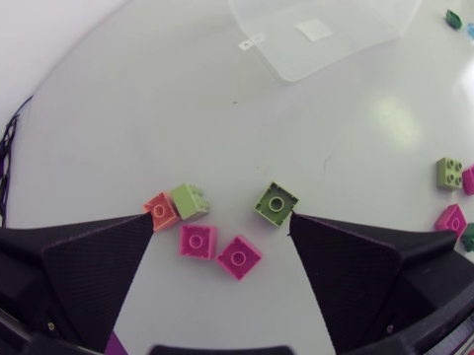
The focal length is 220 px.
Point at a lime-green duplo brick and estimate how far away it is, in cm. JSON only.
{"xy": [189, 201], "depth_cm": 20.5}
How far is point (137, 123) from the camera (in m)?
0.29
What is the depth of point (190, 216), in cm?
20.3
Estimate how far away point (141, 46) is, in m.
0.34
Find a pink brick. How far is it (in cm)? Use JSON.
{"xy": [240, 255], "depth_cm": 18.9}
